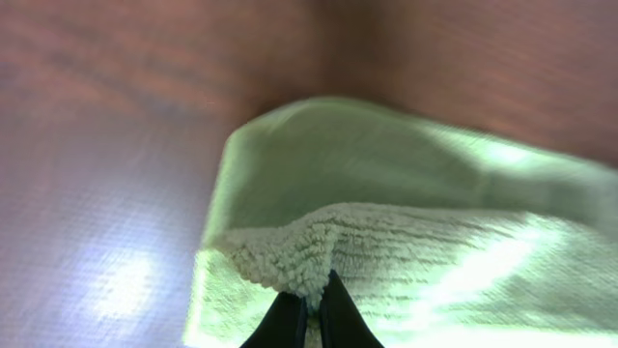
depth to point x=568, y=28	21.0cm
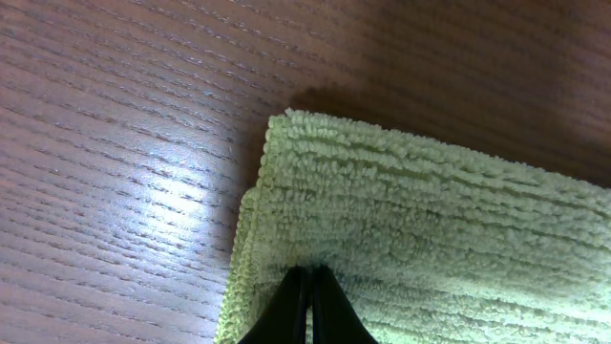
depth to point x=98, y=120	8.1cm
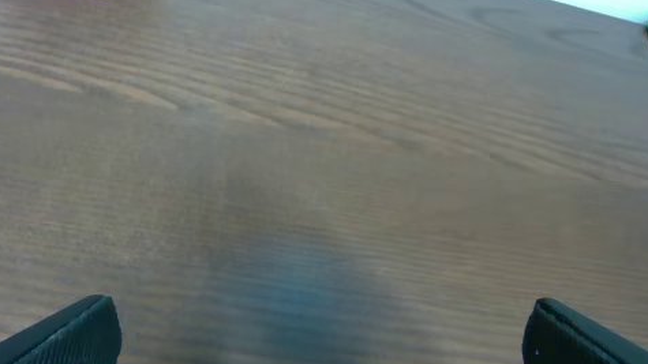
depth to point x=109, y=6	35.3cm
